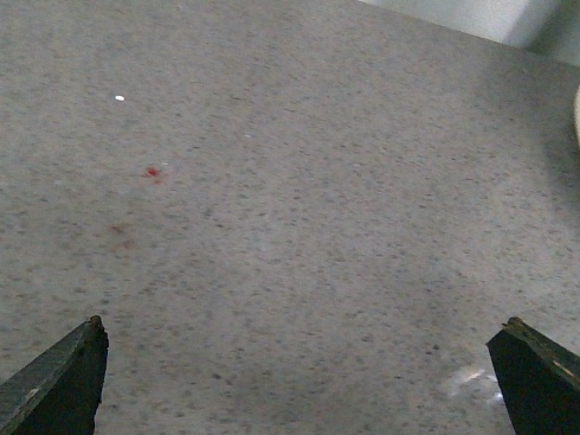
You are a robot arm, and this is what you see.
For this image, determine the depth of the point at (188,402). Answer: 0.189 meters.
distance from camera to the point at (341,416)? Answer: The camera is 0.200 meters from the point at (341,416).
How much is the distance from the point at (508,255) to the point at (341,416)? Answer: roughly 0.150 meters
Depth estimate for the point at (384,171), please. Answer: 0.313 meters or so.
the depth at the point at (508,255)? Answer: 0.286 meters or so.
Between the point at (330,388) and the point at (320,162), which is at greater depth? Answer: The point at (320,162) is deeper.
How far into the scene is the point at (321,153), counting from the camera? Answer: 0.312 meters from the camera.
